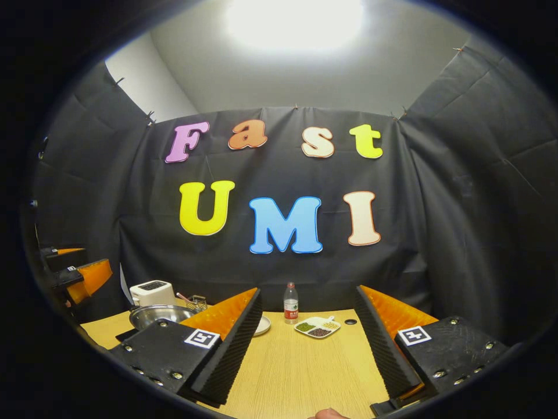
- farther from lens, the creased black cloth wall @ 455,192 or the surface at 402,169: surface at 402,169
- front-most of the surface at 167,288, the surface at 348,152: surface at 167,288
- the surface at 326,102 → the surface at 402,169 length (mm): 1985
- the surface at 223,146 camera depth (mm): 1036
